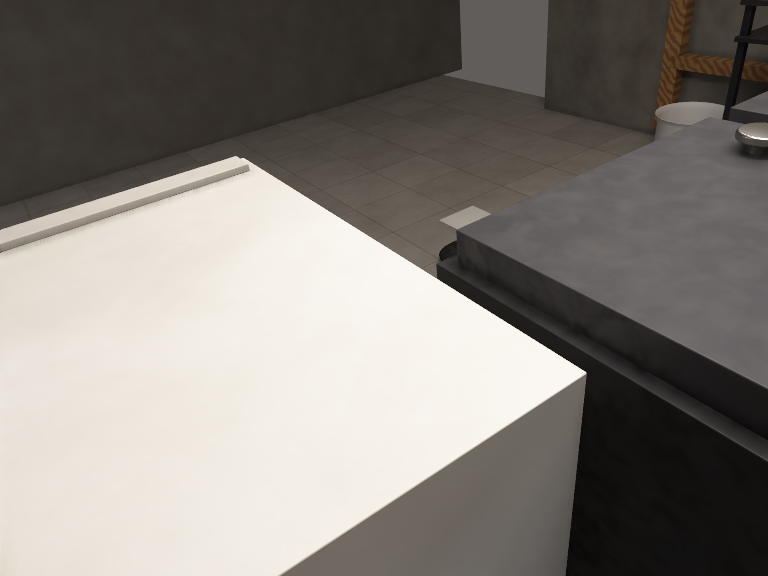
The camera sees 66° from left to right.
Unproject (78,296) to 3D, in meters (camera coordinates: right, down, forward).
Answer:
(-0.405, 0.011, 0.782)

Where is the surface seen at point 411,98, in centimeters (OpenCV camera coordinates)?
(22.0, -151.9, 472.6)

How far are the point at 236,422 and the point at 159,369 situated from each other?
5.33 inches

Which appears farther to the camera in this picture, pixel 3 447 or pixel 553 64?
pixel 553 64

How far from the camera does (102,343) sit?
2.249ft

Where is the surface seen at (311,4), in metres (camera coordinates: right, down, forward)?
(-0.530, -2.074, 4.312)

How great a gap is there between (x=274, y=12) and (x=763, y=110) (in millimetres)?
3889

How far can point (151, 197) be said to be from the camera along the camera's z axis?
3.338 feet

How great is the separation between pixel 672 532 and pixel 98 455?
1.839 ft

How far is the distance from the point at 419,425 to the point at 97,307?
0.47 metres

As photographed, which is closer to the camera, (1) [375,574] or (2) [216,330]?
(1) [375,574]

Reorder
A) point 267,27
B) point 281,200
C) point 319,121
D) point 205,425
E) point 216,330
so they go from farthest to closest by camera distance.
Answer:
point 319,121
point 267,27
point 281,200
point 216,330
point 205,425

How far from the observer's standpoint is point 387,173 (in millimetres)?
3484

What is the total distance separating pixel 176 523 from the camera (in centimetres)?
46.7

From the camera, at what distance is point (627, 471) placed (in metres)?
0.61

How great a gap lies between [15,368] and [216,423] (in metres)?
0.28

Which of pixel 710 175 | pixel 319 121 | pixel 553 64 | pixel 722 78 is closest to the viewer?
pixel 710 175

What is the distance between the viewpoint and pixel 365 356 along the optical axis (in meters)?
0.61

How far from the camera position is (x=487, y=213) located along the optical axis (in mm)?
2900

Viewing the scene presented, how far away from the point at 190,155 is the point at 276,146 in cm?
61.6

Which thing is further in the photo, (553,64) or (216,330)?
(553,64)

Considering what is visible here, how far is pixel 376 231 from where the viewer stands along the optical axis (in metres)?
2.89

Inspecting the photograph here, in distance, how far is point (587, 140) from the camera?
357.2 cm
